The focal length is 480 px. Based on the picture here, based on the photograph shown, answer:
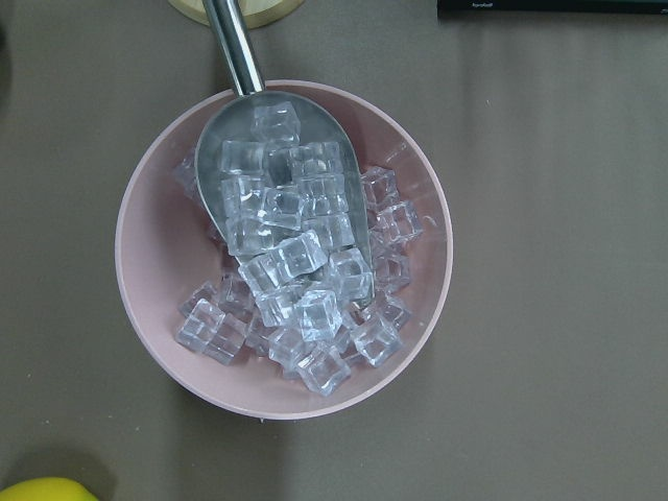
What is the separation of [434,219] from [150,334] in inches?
7.32

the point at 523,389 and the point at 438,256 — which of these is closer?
the point at 438,256

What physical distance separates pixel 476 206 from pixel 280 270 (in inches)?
6.79

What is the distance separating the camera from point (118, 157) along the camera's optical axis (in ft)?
1.275

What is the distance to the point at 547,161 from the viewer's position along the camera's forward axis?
14.80 inches

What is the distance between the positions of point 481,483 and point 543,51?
0.340 metres

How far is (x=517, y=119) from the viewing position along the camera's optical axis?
1.240ft

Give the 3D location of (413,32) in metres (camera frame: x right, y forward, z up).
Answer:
(0.062, 0.383, 0.172)

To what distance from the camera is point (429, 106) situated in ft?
1.249

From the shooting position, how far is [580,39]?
14.91 inches

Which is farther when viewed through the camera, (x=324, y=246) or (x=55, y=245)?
(x=55, y=245)

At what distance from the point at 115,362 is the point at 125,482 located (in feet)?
0.310

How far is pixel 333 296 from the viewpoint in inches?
11.51

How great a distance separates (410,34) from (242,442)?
1.139 feet

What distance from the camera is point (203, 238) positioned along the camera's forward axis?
0.358 m

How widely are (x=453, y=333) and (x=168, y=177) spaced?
0.776 ft

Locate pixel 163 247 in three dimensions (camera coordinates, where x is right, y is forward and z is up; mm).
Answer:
(-116, 325, 1)

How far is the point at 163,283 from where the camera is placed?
322 mm

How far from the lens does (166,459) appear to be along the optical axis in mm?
378

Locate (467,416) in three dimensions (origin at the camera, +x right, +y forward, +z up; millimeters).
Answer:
(101, 371, -129)

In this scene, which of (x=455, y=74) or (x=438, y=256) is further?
(x=455, y=74)
